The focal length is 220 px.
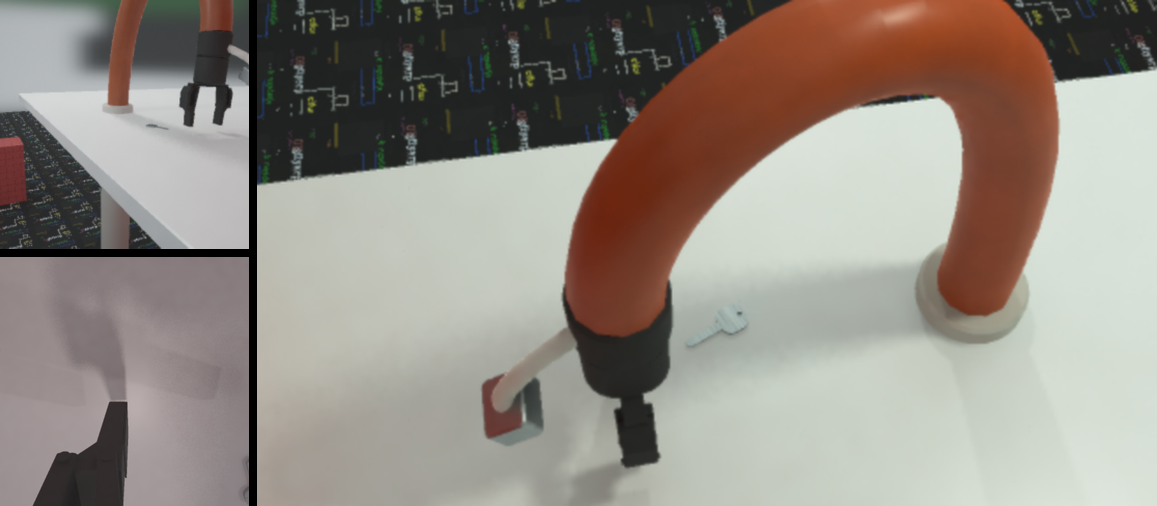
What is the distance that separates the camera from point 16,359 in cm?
11.9

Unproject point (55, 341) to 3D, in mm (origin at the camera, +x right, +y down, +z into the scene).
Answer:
(-36, -21, 115)

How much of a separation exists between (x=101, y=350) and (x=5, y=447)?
0.095 m

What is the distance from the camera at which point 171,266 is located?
98 millimetres

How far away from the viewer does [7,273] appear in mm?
100

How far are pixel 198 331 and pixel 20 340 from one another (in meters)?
0.091

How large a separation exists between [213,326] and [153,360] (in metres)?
0.035

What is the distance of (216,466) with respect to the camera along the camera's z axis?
0.159m

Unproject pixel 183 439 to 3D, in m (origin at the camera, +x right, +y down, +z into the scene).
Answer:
(0.040, 0.038, 0.146)

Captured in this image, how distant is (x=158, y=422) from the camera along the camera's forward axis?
5.50 inches

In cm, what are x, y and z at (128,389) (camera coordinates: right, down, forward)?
(0.2, 0.5, 12.8)

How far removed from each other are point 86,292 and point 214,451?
0.130 metres

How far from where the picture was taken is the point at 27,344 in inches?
4.55

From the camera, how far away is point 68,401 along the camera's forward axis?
0.432 ft

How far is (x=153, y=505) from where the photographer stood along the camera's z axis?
18.0 cm

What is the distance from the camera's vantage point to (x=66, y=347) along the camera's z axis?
0.116m
